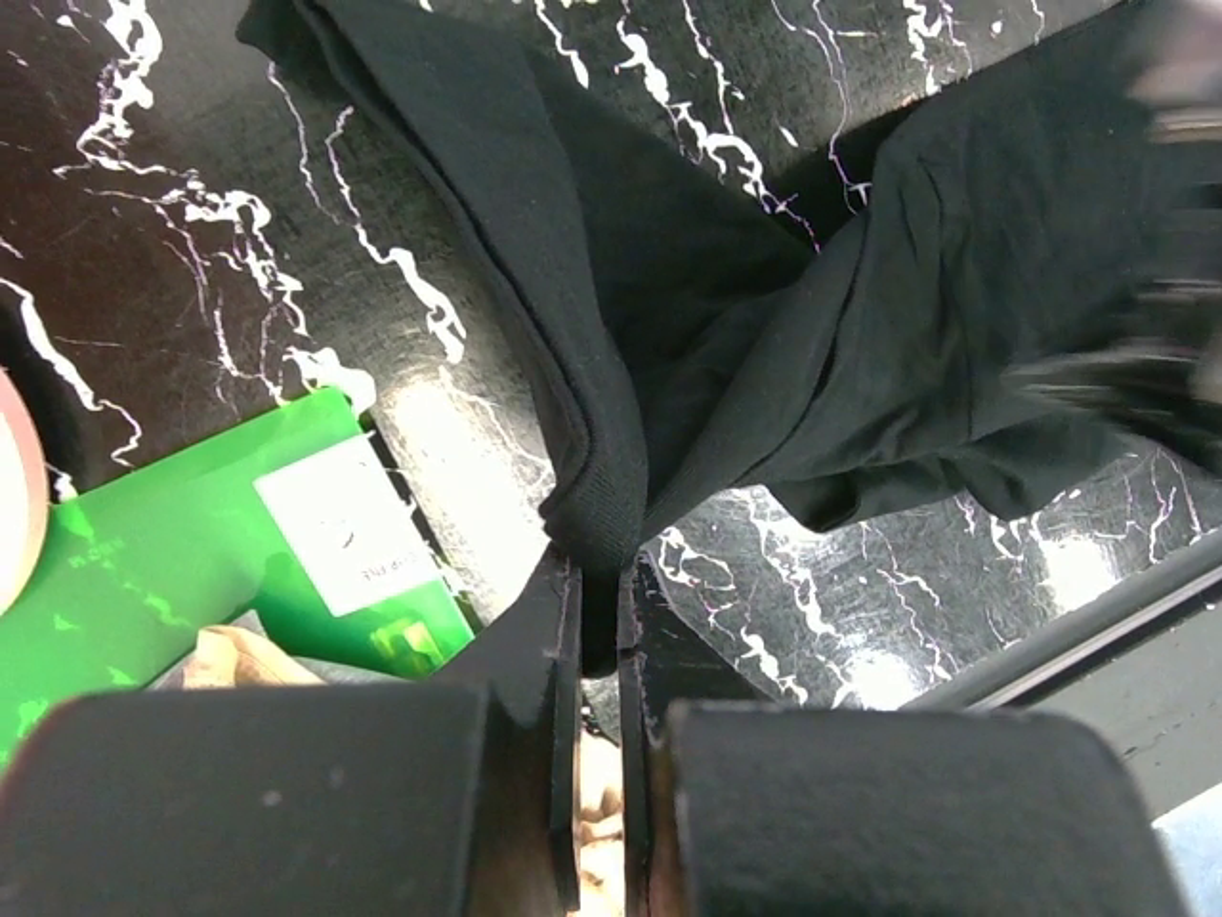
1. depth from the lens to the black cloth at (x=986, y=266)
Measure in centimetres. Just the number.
33.0
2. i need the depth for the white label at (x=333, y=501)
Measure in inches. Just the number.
12.5
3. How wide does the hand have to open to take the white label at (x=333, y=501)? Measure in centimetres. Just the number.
5.2
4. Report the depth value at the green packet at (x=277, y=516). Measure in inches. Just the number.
12.5
